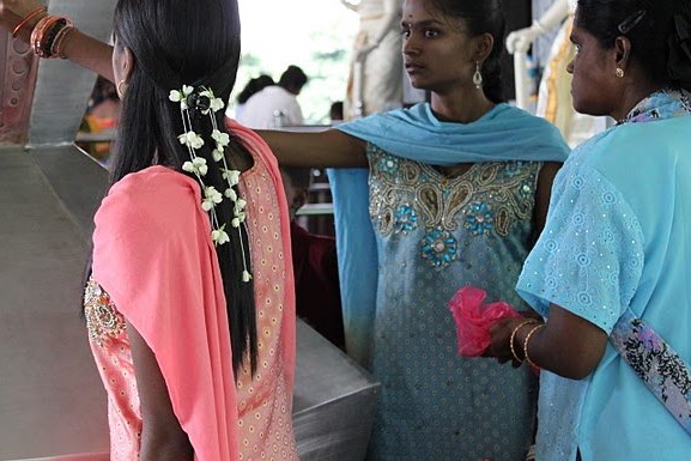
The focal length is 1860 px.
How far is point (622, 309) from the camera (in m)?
3.579
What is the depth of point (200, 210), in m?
3.237
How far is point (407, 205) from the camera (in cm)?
447.7
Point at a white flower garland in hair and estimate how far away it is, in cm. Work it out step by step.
Pixel: (201, 162)
Edge pixels: (189, 85), (247, 281)
Apparent size = sqrt((247 - 189)^2 + (281 - 85)^2) = 204 px
Real size: about 36.0 cm
Depth = focal length * real size / apparent size = 1860 * 36.0 / 204 = 328.2 cm
